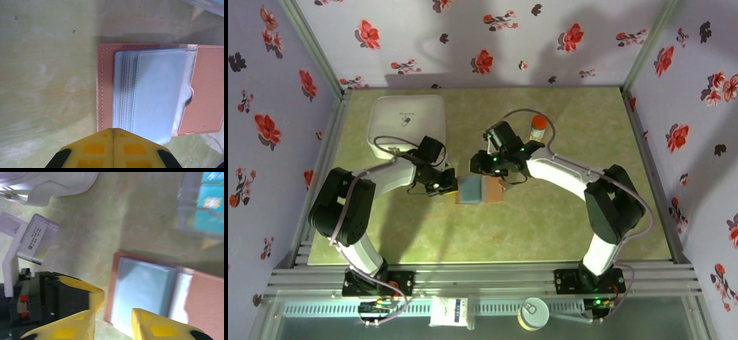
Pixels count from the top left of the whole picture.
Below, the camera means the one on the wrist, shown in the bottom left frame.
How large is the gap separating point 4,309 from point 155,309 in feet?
0.490

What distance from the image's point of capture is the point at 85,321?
7.4cm

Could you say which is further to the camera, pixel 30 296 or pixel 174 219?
pixel 174 219

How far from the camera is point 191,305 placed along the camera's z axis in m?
0.148

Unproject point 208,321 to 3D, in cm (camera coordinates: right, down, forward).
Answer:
(9.0, 6.1, 13.9)

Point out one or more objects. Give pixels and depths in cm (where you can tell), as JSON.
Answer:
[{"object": "clear tray", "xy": [188, 210]}, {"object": "teal credit card", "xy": [215, 197], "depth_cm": 12.0}]

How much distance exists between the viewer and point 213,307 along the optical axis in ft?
0.449

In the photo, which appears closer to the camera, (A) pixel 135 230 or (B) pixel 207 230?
(B) pixel 207 230

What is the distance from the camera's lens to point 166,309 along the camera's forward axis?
16.4cm

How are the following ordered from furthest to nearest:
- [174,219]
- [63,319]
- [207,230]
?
[174,219] → [207,230] → [63,319]

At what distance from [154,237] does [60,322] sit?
143mm

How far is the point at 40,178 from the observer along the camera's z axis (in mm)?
183

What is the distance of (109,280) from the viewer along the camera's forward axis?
22.2cm

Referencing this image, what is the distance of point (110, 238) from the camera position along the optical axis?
0.217m

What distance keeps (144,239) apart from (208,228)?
0.068 m

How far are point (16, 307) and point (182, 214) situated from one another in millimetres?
179

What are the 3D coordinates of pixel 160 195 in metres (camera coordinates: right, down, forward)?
(0.056, -0.069, 0.175)

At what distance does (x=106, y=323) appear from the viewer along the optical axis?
22.9 cm
